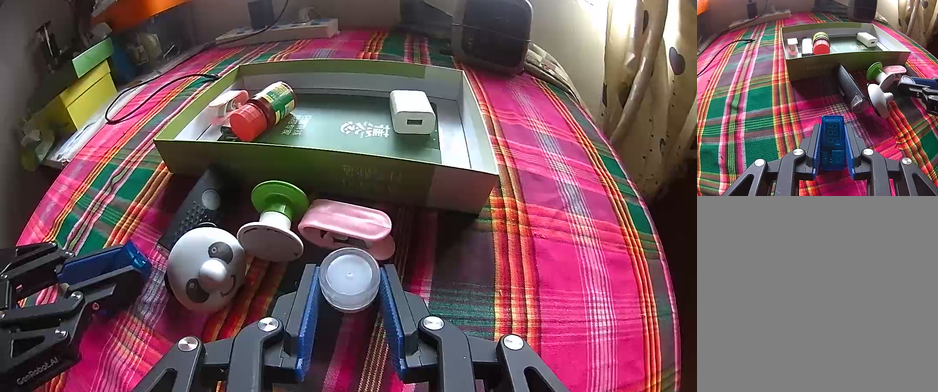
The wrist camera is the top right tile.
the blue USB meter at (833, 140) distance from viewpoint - 11.1 cm
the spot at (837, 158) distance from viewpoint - 10.2 cm
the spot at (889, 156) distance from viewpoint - 10.8 cm
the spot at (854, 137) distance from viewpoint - 9.5 cm
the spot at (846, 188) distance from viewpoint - 9.1 cm
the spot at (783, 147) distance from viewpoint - 11.7 cm
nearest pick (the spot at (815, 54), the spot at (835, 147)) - the spot at (835, 147)
